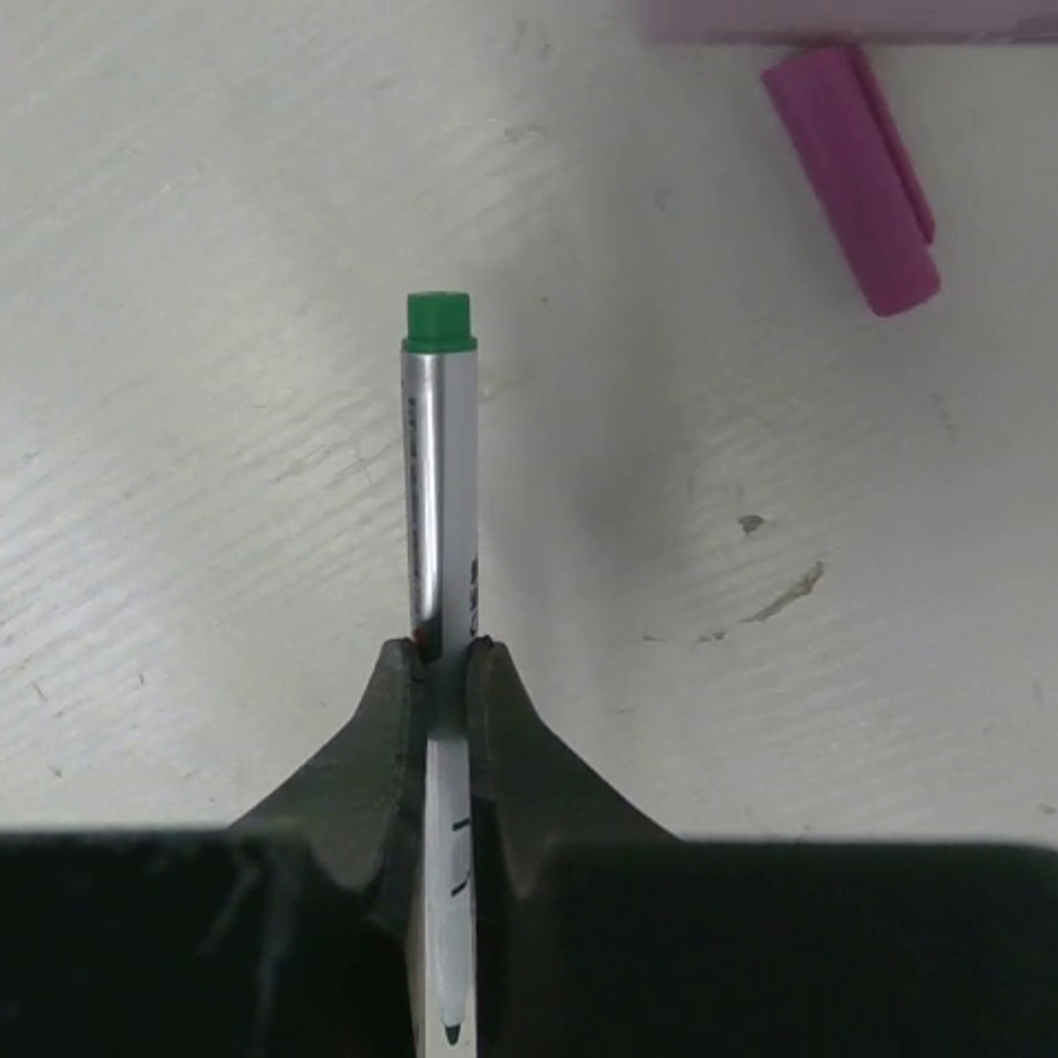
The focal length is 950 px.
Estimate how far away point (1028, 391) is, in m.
0.16
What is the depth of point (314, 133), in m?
0.16
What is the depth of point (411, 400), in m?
0.13
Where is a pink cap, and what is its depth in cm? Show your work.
Pixel: (827, 93)
Endpoints: (807, 54), (922, 301)
Size in the image = sqrt((922 - 807)^2 + (301 - 54)^2) = 272 px
Actual size: about 4.1 cm
Depth = focal length * actual size / size in the image = 950 * 4.1 / 272 = 14.3 cm
